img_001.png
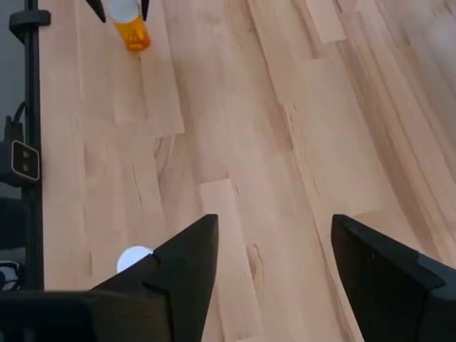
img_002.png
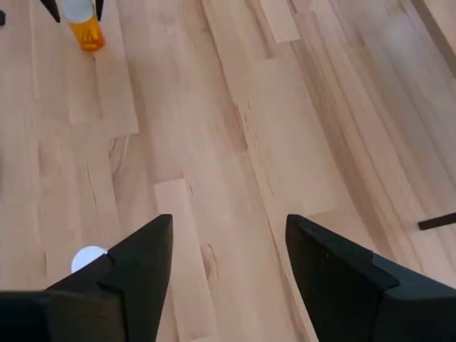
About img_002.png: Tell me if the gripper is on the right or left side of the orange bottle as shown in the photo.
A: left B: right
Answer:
B: right
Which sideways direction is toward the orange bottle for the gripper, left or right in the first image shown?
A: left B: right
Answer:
A: left
